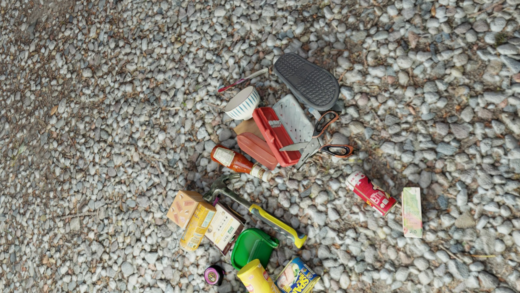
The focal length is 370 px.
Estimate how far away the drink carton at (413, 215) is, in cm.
93.2
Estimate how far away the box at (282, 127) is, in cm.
109.6
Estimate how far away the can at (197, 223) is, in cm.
111.5
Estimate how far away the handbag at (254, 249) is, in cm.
107.2
